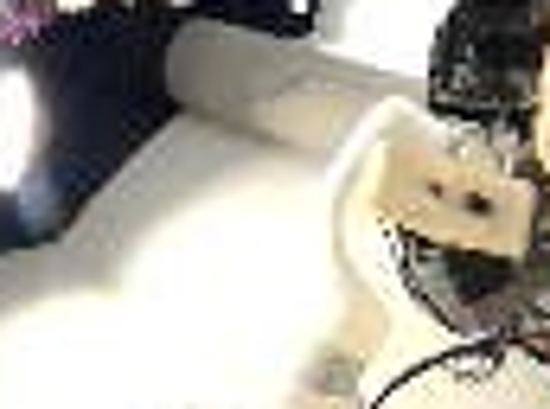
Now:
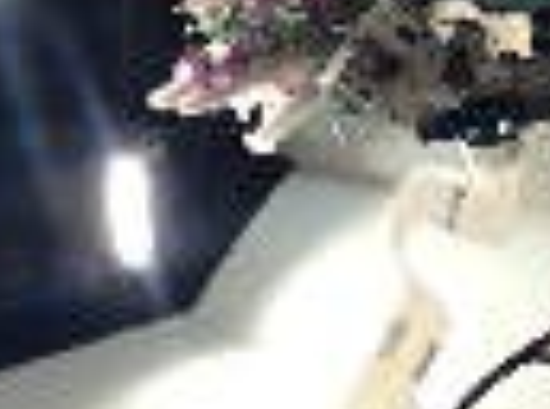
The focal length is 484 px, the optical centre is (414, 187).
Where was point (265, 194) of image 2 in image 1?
[151, 133]
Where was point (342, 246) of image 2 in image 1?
[224, 197]
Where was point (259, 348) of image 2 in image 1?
[126, 290]
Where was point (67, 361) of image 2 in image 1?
out of view
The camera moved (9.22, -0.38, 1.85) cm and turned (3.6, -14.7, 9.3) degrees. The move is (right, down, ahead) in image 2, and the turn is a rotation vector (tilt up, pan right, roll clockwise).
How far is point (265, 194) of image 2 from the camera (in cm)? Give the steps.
In image 1: (151, 133)
Lens distortion: too large to triangulate
Estimated depth ≈ 381.4 cm
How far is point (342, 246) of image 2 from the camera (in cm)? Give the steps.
In image 1: (224, 197)
Lens distortion: too large to triangulate
Estimated depth ≈ 318.0 cm
